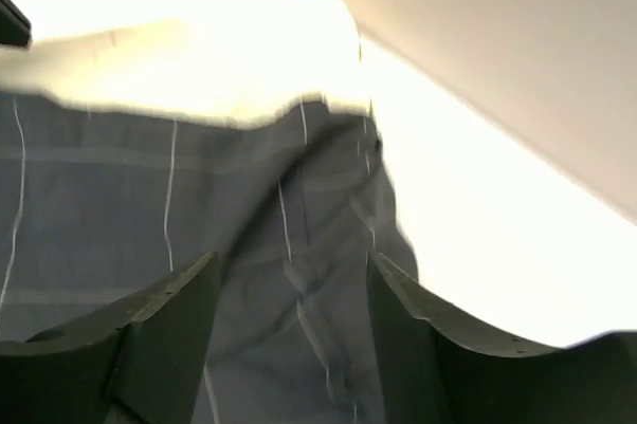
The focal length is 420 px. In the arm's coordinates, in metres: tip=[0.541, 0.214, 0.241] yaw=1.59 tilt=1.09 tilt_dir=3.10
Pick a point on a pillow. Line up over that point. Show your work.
Pillow: at (171, 60)
Going straight down, the gripper lands at: (278, 278)
Offset right in the picture ≈ -0.101 m
Offset up in the picture ≈ 0.203 m
Picture right, in the arm's axes = (cos(yaw), sin(yaw)) = (cos(1.59), sin(1.59)) = (-0.019, 1.000)
Picture up, in the arm's axes = (-sin(yaw), cos(yaw)) = (-1.000, -0.019)
Move = offset right * picture right + offset up * picture up = -0.101 * (-0.019, 1.000) + 0.203 * (-1.000, -0.019) = (-0.201, -0.105) m
New position = tip + move = (0.541, 0.214) + (-0.201, -0.105) = (0.340, 0.109) m
Distance to move = sqrt((-0.201)^2 + (-0.105)^2) = 0.227 m
Lined up already (within 0.02 m)? 0.227 >= 0.02, so no
